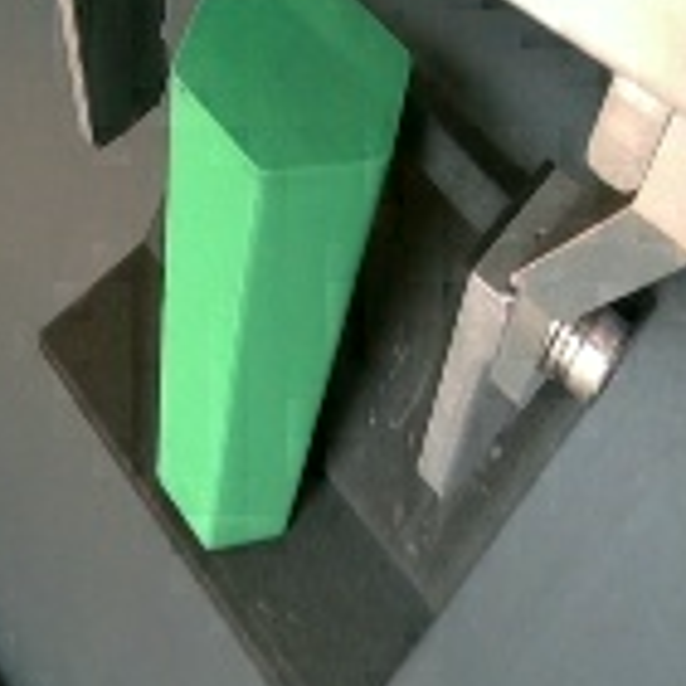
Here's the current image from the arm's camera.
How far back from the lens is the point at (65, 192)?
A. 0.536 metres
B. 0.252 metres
B
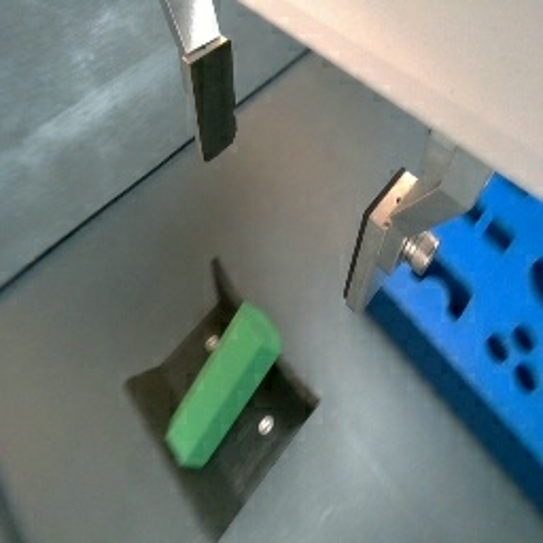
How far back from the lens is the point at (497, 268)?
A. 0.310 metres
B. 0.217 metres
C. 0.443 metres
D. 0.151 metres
A
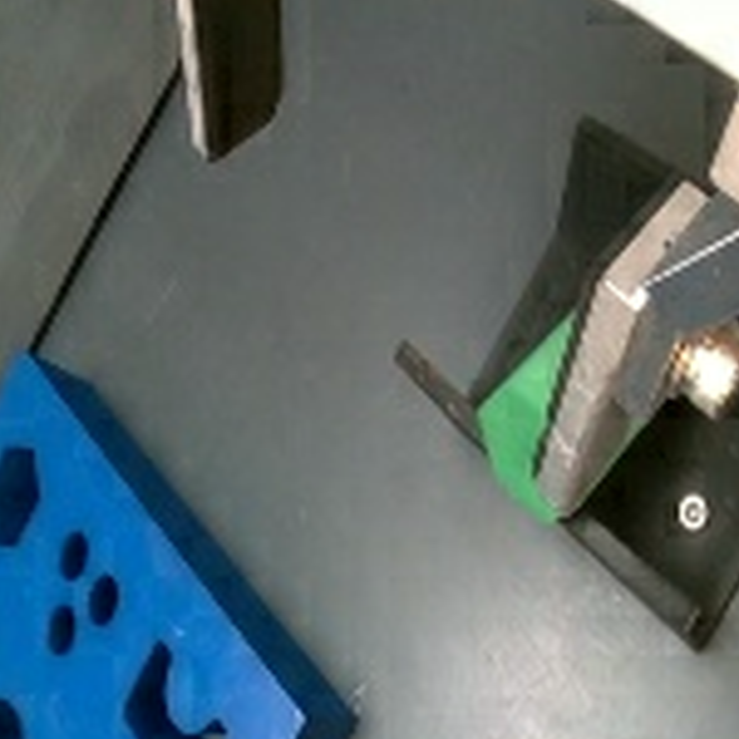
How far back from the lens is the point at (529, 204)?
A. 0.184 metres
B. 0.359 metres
B
